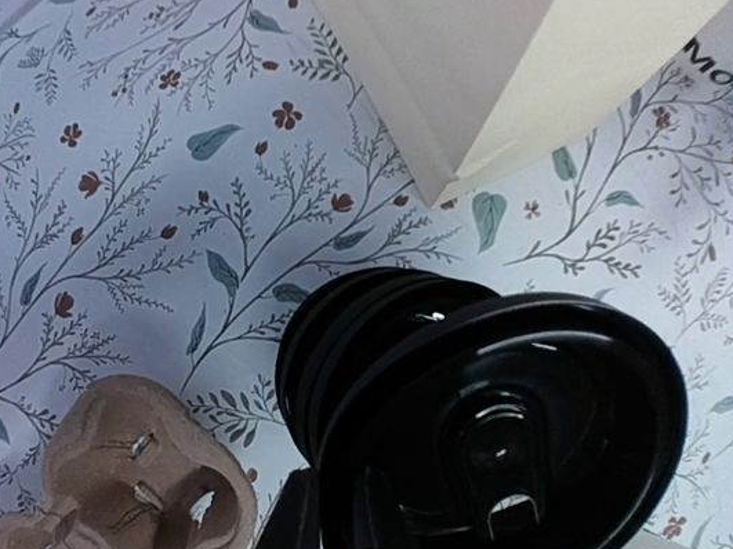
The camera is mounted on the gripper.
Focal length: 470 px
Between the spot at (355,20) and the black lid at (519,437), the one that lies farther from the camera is the spot at (355,20).
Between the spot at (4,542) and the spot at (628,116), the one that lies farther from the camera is the spot at (628,116).
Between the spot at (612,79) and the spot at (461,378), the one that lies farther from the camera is the spot at (612,79).
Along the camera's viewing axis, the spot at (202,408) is 232 mm out.
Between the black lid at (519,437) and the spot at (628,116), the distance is 250 mm.
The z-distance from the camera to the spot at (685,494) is 231 mm.
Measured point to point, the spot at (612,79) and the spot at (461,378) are 138 mm apart.
